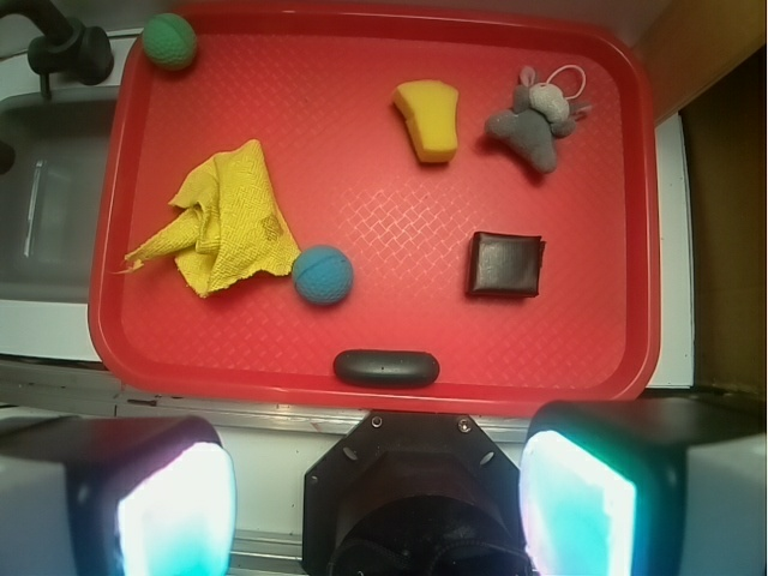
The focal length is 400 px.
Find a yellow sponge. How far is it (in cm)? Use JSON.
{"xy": [429, 117], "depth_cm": 28.1}
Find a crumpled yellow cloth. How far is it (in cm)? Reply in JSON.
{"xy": [228, 222], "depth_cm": 26.6}
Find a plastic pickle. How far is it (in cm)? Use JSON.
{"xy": [388, 369], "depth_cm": 26.2}
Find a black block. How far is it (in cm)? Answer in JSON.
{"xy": [505, 263], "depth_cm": 26.6}
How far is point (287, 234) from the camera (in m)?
0.28
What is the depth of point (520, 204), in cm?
28.8
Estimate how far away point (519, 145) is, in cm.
28.1
